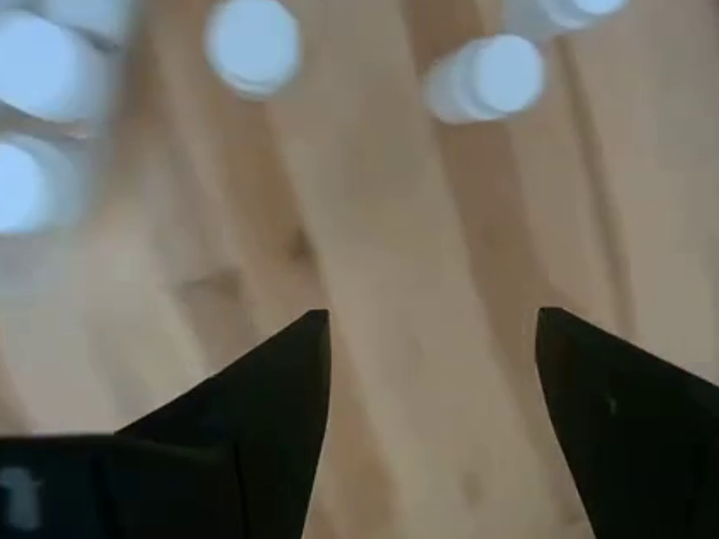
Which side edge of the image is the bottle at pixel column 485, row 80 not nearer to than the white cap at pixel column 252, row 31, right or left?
left
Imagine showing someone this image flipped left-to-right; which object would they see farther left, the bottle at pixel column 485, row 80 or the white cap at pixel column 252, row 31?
the bottle
